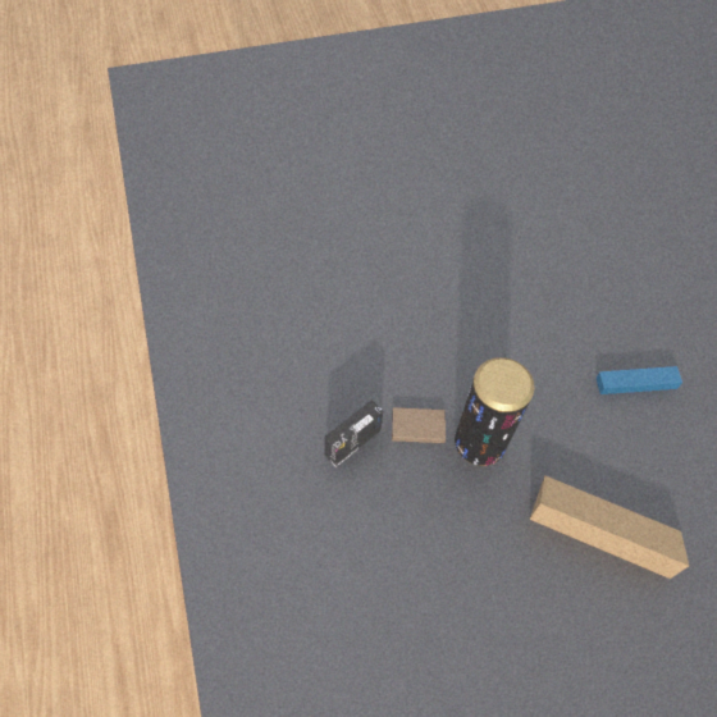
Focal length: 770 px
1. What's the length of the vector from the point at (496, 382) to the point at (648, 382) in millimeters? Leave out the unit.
233
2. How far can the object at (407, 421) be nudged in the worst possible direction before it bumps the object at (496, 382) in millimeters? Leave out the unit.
10
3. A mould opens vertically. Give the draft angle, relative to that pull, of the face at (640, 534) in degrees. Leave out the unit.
47
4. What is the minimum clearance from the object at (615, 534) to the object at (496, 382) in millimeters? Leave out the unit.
45
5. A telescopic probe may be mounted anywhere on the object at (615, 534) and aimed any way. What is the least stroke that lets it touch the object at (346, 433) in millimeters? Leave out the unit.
168
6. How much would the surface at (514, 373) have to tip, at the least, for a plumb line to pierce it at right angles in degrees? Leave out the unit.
0
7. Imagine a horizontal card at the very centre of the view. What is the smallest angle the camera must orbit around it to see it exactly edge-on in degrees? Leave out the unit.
60
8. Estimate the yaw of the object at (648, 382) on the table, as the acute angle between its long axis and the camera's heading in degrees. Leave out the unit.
82
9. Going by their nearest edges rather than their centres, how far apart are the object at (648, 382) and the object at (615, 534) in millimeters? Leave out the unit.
113
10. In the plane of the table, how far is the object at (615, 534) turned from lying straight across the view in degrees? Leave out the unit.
24
